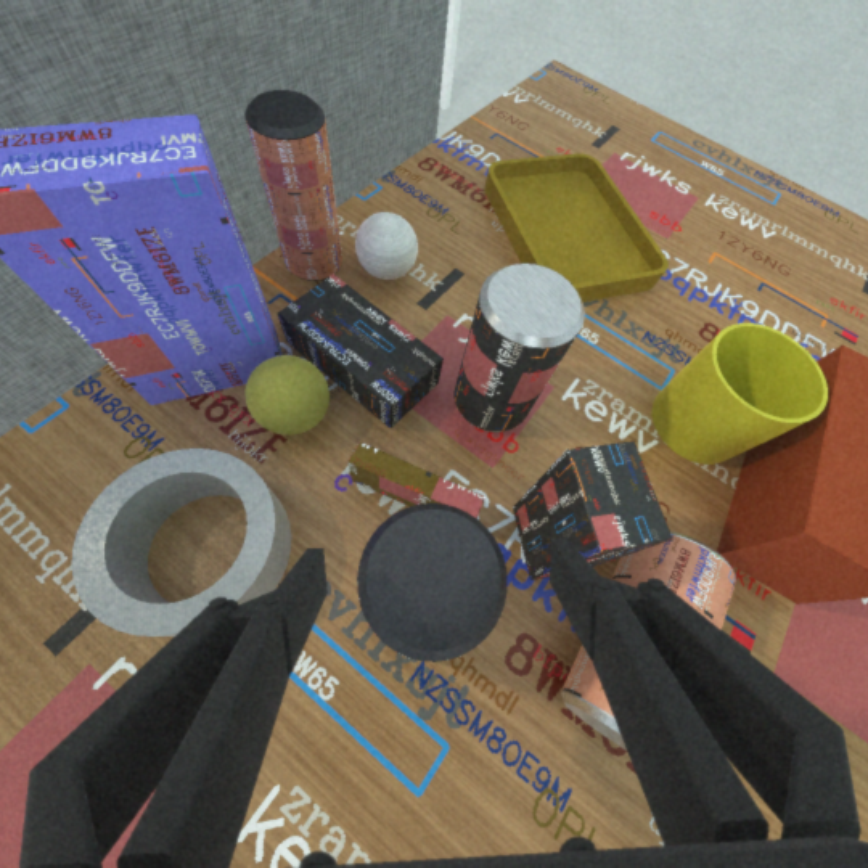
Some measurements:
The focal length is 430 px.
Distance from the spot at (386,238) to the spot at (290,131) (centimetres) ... 10.3
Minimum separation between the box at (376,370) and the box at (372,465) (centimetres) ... 3.5
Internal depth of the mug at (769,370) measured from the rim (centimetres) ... 8.2
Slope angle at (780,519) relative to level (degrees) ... 90
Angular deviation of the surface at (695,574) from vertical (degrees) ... 83
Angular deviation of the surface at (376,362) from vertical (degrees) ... 90
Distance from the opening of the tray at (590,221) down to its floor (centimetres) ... 1.7
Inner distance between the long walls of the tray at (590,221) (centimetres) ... 12.9
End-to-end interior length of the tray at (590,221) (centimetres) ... 18.1
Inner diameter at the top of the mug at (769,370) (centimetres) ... 7.9
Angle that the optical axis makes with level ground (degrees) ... 64
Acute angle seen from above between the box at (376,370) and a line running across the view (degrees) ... 41
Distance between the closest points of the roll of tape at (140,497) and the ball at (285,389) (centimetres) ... 3.2
